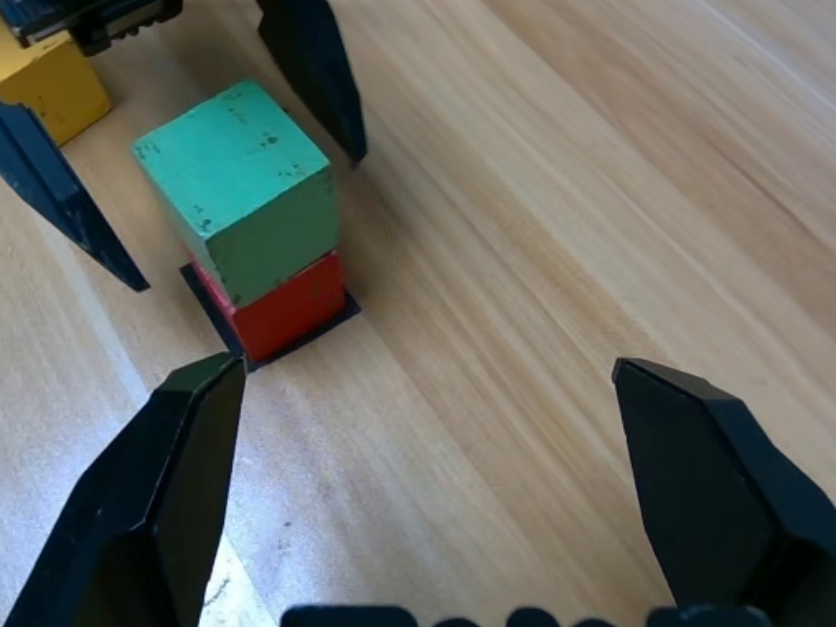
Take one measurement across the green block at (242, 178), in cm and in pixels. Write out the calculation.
Actual span ~ 5.4 cm
Edge pixels: (200, 105), (296, 273)
Span in pixels = sqrt((296 - 200)**2 + (273 - 105)**2) = 193 px
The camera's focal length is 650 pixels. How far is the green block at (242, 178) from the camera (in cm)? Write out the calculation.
Distance = focal length * actual span / span in pixels = 650 * 5.4 / 193 = 18.2 cm
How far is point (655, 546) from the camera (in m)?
0.110
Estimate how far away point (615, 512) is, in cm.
20.9
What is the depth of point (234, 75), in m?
0.293
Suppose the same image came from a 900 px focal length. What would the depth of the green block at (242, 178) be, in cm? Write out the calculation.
Distance = focal length * actual span / span in pixels = 900 * 5.4 / 193 = 25.2 cm
